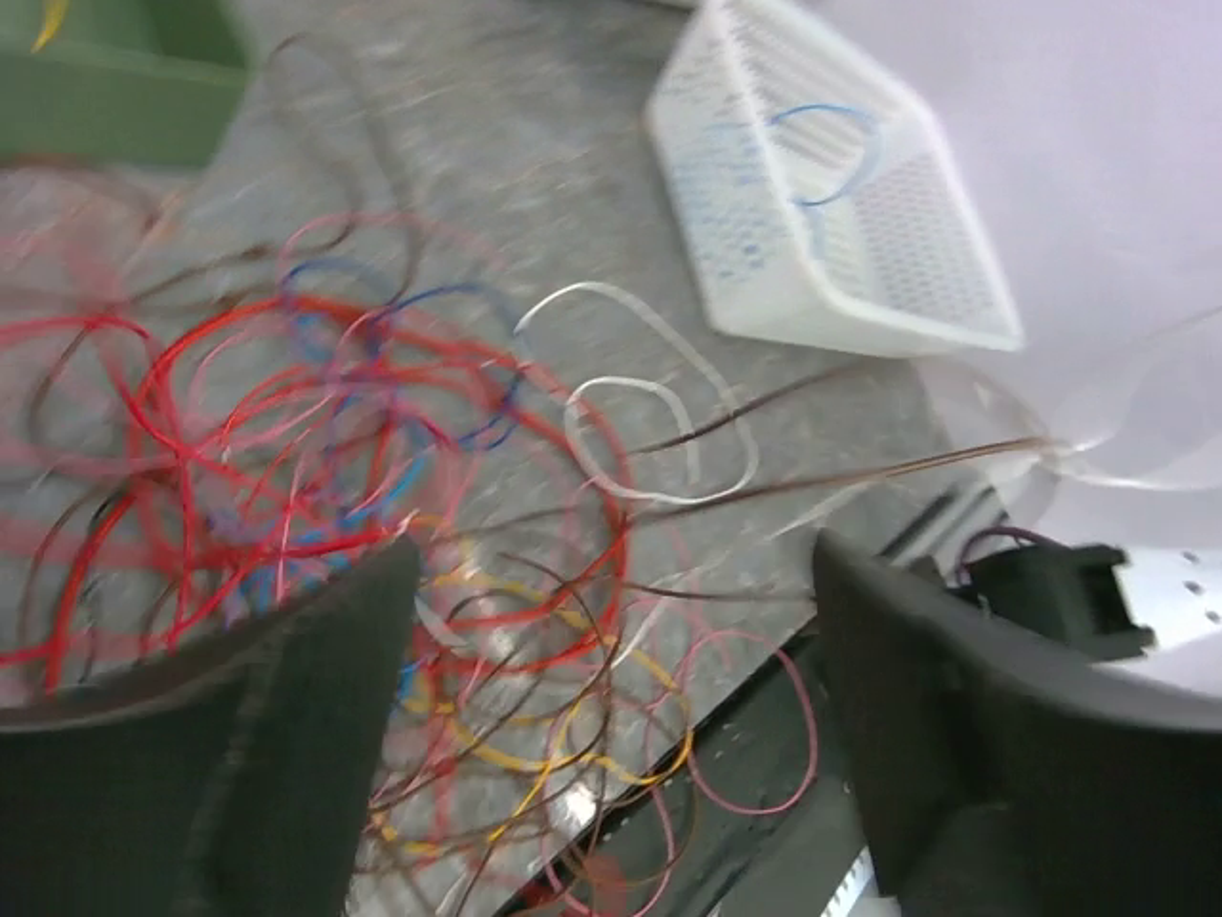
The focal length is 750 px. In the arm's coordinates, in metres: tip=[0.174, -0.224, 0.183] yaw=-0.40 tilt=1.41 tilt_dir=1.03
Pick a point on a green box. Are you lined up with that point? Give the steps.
Green box: pixel (138, 81)
Spot straight below the gripper: (304, 688)
Error right in the picture ≈ -0.110 m
Error up in the picture ≈ 0.178 m
Picture right, in the arm's axes = (cos(yaw), sin(yaw)) = (cos(-0.40), sin(-0.40)) = (0.921, -0.389)
Picture up, in the arm's axes = (-sin(yaw), cos(yaw)) = (0.389, 0.921)
Move = error right × picture right + error up × picture up = -0.110 × (0.921, -0.389) + 0.178 × (0.389, 0.921) = (-0.032, 0.207) m
New position = tip + move = (0.174, -0.224) + (-0.032, 0.207) = (0.142, -0.017) m
Distance to move = √((-0.032)² + 0.207²) = 0.209 m
Lined up (within 0.02 m)? 0.209 ≥ 0.02, so no
